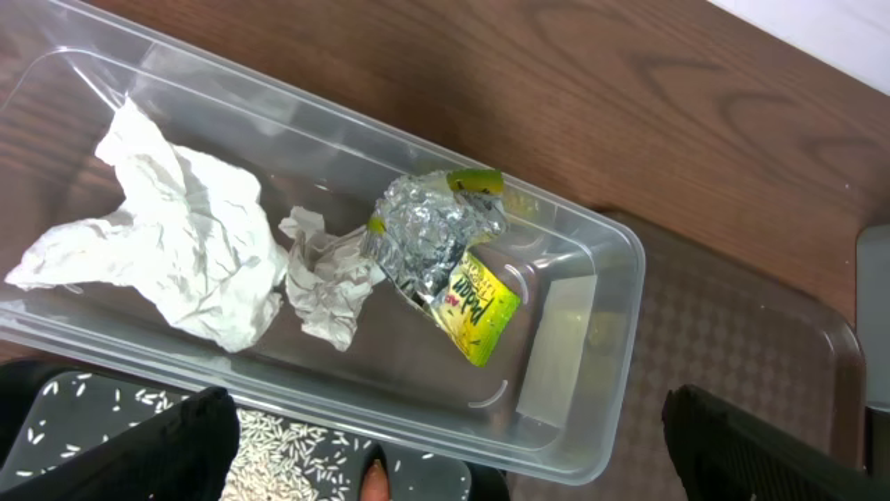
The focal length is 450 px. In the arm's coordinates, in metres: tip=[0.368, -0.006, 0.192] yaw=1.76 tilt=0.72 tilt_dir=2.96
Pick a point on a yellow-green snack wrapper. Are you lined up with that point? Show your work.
Yellow-green snack wrapper: at (474, 306)
Going straight down, the gripper lands at: (350, 366)
Error right in the image ≈ 0.077 m
Error up in the image ≈ 0.038 m
Image right, in the arm's axes = (cos(yaw), sin(yaw)) = (cos(1.76), sin(1.76)) = (-0.188, 0.982)
Image up, in the arm's axes = (-sin(yaw), cos(yaw)) = (-0.982, -0.188)
Move = error right · image right + error up · image up = 0.077 · (-0.188, 0.982) + 0.038 · (-0.982, -0.188) = (-0.052, 0.068) m
New position = tip + move = (0.368, -0.006) + (-0.052, 0.068) = (0.316, 0.062) m
Distance to move = √((-0.052)² + 0.068²) = 0.086 m
Lined up (within 0.02 m)? 0.086 ≥ 0.02, so no
